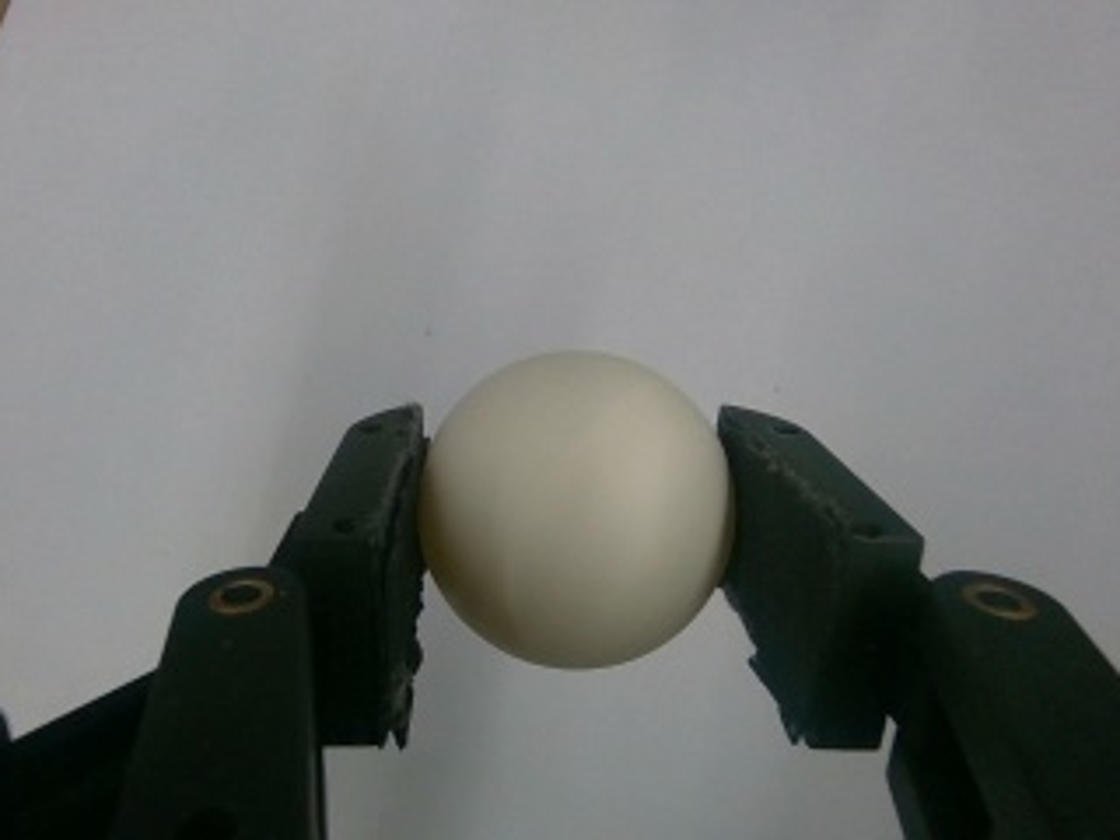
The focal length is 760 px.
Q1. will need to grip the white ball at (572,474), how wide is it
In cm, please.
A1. 3.2 centimeters

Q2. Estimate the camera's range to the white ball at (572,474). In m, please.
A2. 0.072 meters

